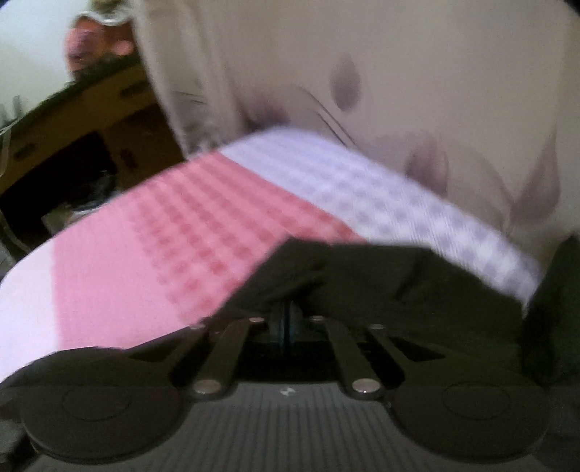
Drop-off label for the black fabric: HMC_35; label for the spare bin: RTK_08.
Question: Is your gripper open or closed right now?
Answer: Closed, or nearly closed

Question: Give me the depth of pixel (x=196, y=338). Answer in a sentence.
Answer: The distance between the lens and pixel (x=196, y=338) is 7.9 cm.

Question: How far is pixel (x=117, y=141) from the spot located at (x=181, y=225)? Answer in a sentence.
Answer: Going straight from pixel (x=117, y=141) to the spot located at (x=181, y=225) covers 61.9 cm.

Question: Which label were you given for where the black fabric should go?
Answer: The black fabric should go to HMC_35.

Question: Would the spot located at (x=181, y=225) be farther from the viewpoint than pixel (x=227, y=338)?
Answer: Yes

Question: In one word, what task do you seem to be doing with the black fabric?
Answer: Folding

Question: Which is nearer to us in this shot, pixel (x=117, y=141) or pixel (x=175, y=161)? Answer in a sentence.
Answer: In this photo, of pixel (x=117, y=141) and pixel (x=175, y=161), the one closer to the camera is pixel (x=117, y=141).

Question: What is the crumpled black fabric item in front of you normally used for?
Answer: Most likely wearing, as clothing

